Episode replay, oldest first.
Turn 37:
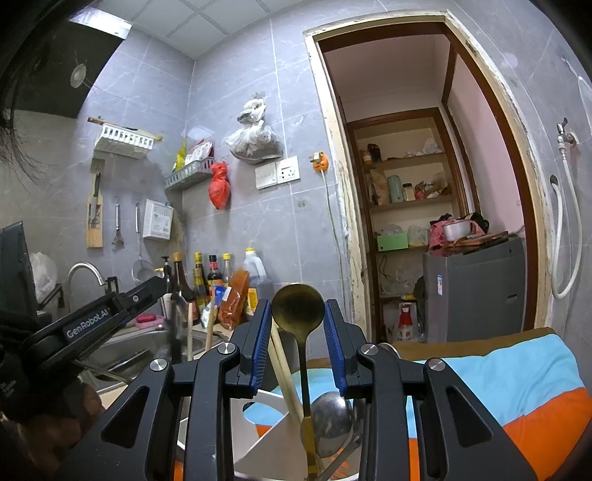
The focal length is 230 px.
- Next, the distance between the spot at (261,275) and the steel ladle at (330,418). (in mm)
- 631 millimetres.
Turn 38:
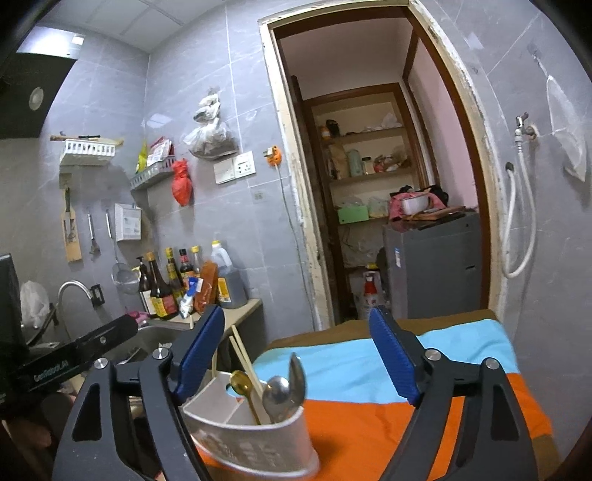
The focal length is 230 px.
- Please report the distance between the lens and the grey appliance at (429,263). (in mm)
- 979 millimetres.
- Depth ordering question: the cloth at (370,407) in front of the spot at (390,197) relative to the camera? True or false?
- True.
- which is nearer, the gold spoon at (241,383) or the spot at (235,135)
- The gold spoon at (241,383).
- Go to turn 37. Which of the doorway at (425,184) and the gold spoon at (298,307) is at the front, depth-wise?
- The gold spoon.
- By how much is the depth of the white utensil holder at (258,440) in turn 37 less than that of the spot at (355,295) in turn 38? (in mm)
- 1920 millimetres.
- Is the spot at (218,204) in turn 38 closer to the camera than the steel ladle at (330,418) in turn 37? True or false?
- False.
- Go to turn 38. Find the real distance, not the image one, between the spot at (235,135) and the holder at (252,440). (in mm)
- 883 millimetres.
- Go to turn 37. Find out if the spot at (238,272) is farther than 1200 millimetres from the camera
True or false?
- False.
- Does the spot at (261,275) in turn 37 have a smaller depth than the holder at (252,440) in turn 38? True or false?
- False.
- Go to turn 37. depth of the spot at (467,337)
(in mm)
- 780 millimetres.
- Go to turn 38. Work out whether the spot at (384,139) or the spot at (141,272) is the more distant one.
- The spot at (384,139).
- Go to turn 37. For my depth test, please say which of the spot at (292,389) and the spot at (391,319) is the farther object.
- The spot at (391,319).
